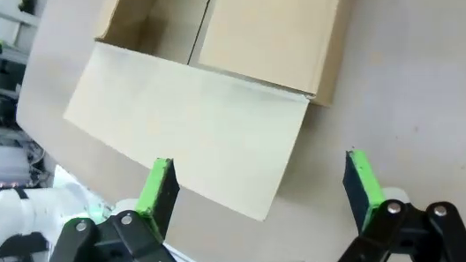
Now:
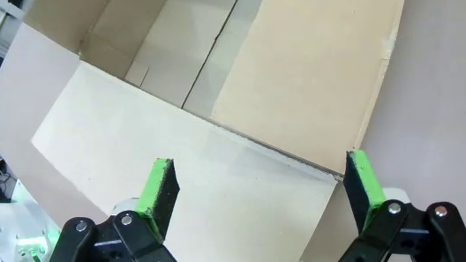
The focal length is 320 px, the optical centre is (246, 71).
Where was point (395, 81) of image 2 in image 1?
[364, 15]
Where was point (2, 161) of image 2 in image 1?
[40, 161]
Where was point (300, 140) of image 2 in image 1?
[271, 69]
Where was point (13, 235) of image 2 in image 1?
[58, 214]
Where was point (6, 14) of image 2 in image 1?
[21, 24]
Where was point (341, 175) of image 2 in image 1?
[310, 94]
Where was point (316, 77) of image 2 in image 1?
[278, 17]
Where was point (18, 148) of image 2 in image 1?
[53, 134]
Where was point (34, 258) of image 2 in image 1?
hidden
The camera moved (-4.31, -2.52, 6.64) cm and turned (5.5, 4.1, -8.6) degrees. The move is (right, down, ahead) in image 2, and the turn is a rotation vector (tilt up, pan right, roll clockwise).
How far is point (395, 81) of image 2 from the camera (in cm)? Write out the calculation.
Match in image 1: (364, 15)
Lens distortion: too large to triangulate
Depth ~ 35.3 cm
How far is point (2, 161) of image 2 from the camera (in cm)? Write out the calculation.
Match in image 1: (40, 161)
Lens distortion: too large to triangulate
Depth ~ 159.2 cm
